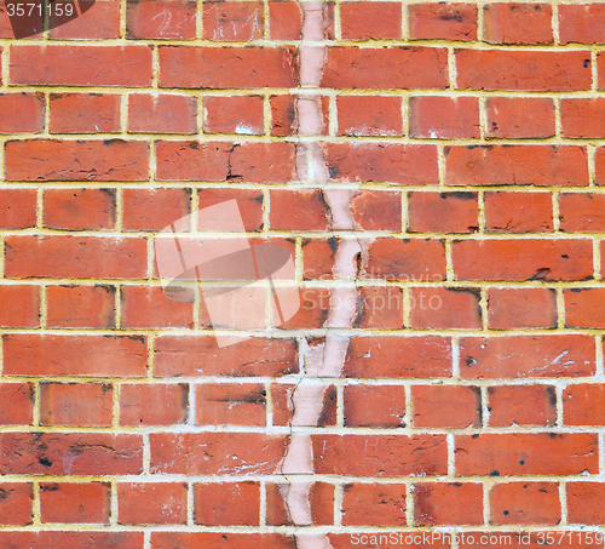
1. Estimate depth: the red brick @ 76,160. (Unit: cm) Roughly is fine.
100 centimetres
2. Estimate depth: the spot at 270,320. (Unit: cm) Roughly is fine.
100 centimetres
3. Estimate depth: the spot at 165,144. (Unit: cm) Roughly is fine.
100 centimetres
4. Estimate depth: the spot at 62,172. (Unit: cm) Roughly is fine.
100 centimetres
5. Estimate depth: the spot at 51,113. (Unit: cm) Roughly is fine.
100 centimetres
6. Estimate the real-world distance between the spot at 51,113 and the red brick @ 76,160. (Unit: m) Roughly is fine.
0.08 metres
